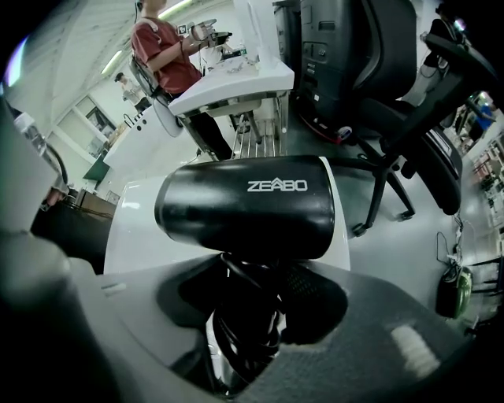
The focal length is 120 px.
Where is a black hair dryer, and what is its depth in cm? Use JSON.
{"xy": [247, 207], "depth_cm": 7.1}
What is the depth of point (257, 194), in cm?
7.1
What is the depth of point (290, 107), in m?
0.91
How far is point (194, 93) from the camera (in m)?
0.33
